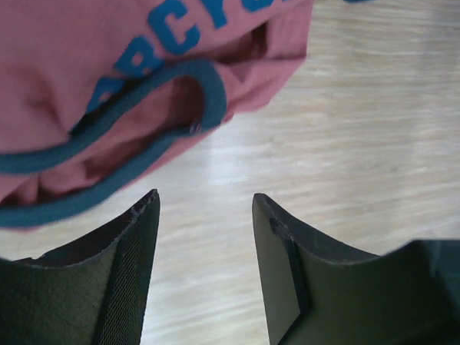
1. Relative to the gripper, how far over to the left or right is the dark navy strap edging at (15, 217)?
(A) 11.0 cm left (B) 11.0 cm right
(A) 11.0 cm left
